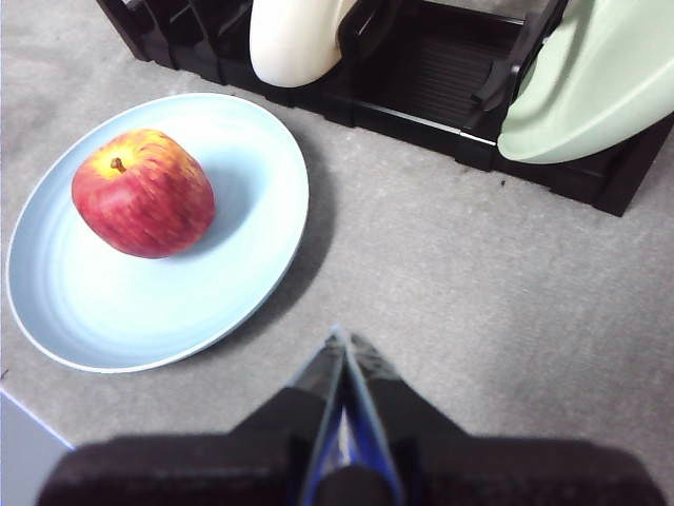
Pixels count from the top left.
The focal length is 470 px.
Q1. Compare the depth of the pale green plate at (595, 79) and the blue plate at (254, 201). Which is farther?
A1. The blue plate is deeper.

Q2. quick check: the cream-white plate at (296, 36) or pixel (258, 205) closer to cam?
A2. It looks like the cream-white plate at (296, 36) is nearer.

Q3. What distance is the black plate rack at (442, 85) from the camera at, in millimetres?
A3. Depth: 335 millimetres.

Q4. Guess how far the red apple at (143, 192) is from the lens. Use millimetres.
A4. 253 millimetres, roughly.

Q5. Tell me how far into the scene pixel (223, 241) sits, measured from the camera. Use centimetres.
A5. 30.6 centimetres from the camera.

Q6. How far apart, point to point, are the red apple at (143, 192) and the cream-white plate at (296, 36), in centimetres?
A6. Close to 11.3 centimetres.

